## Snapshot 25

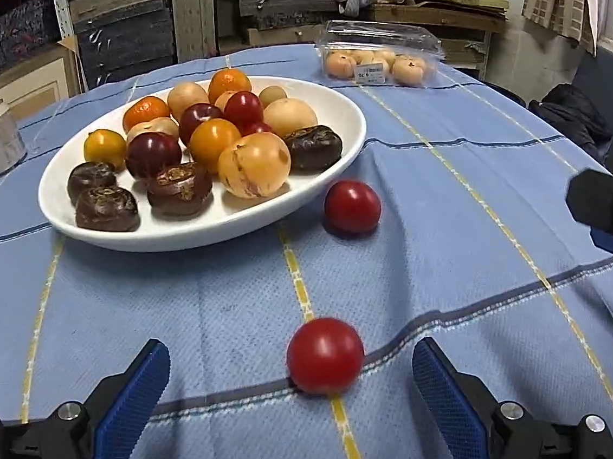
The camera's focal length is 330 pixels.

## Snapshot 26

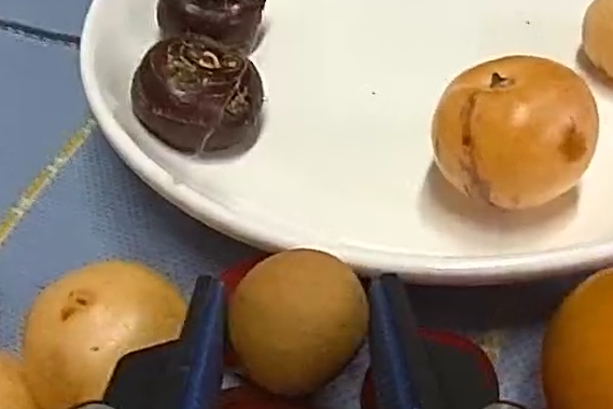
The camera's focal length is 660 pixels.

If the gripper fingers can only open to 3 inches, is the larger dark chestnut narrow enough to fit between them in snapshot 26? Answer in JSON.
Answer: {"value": true}
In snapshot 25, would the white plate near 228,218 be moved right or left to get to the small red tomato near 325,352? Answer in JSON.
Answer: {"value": "right"}
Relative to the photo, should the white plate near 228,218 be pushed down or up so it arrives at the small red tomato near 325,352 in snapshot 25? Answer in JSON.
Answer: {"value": "down"}
